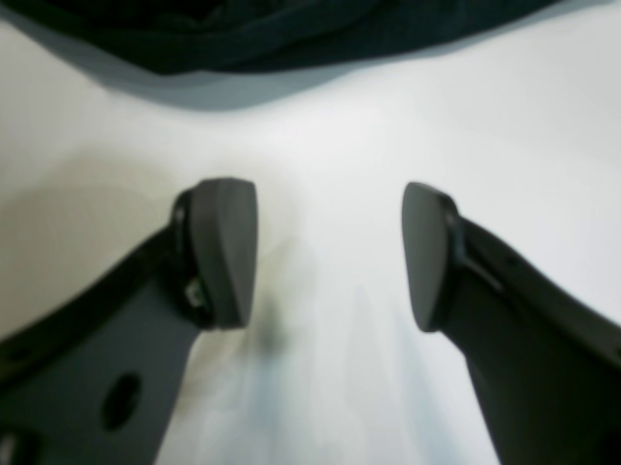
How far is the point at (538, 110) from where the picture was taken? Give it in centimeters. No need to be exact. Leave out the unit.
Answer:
17
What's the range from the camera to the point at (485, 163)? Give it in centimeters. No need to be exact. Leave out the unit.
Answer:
16
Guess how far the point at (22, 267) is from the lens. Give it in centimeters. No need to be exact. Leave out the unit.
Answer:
15
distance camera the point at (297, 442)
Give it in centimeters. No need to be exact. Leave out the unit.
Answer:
14
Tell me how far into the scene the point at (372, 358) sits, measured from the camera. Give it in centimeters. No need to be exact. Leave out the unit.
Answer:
15
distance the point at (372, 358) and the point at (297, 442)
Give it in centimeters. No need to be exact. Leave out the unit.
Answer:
4
